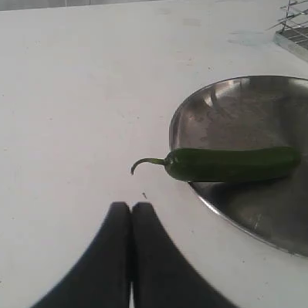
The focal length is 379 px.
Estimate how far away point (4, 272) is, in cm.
27.1
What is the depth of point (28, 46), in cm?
57.7
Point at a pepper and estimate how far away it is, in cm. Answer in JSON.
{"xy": [231, 164], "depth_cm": 32.2}
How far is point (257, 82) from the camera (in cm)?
46.1
